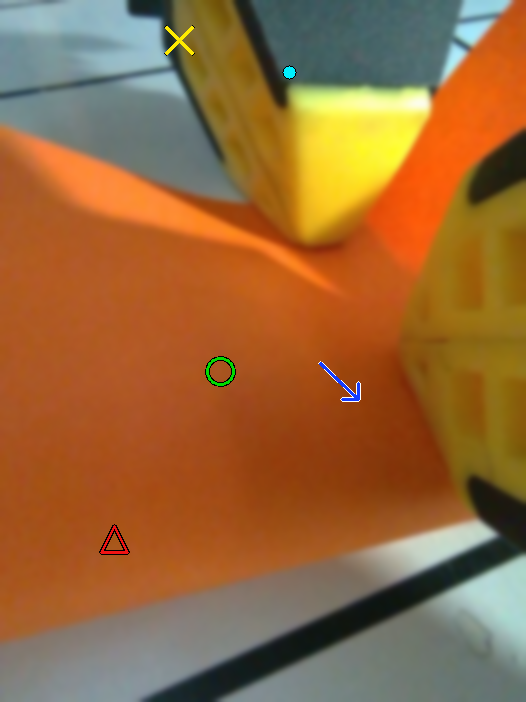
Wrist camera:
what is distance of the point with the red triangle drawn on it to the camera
0.068 meters
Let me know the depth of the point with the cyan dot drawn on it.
0.079 meters
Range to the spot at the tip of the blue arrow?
0.086 meters
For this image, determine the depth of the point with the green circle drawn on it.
0.088 meters
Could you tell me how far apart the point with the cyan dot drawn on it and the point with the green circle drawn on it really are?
0.057 meters
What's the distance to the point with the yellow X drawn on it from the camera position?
0.107 meters
